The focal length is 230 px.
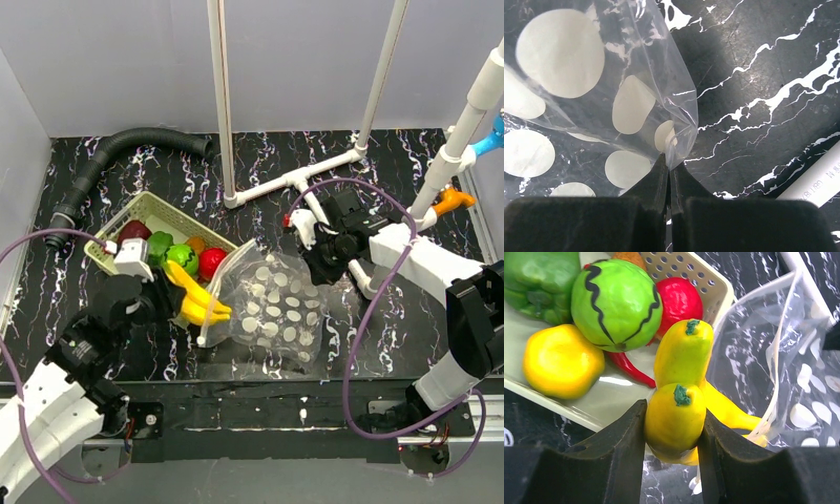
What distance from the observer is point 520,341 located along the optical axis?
0.793 ft

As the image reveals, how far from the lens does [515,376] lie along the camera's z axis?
23.5 cm

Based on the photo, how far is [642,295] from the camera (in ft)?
0.687

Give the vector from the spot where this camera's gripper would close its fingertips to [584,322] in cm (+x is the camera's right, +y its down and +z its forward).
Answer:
(-8.0, -7.0, 5.9)

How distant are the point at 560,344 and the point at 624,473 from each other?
0.180 meters

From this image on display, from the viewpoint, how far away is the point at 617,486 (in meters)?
0.071

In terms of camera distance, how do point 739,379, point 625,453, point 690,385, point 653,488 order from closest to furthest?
point 625,453 → point 690,385 → point 653,488 → point 739,379

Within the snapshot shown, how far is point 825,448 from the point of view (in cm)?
3.3

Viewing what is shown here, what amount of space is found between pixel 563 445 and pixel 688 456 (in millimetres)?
172

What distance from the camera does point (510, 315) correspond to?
242 millimetres

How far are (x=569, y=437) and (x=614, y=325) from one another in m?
0.133

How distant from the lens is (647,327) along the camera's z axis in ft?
0.727

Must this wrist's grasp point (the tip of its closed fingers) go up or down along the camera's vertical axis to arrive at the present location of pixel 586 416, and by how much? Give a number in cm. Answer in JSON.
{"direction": "down", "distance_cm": 2.4}

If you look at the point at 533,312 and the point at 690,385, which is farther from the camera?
the point at 533,312

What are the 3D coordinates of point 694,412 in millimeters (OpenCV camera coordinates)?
(10, 16, 104)

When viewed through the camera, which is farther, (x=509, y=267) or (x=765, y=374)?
(x=765, y=374)

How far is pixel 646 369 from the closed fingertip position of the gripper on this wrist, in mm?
145

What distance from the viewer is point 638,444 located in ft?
0.358

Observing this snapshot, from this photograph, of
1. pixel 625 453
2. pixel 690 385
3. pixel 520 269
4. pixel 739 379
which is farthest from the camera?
pixel 739 379

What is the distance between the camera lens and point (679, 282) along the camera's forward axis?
0.255m

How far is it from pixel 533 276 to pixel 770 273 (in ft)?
1.251

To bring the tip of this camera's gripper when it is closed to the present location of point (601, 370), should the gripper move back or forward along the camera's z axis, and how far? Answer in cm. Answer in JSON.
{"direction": "forward", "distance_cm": 9.9}

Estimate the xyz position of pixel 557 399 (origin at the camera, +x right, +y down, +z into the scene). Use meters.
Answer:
(-0.124, 0.024, 0.246)

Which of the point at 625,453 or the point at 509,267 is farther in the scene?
the point at 509,267

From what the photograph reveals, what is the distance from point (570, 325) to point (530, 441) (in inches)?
4.95

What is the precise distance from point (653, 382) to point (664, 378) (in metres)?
0.165

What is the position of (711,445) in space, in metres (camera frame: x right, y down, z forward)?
(0.015, 0.025, 0.085)
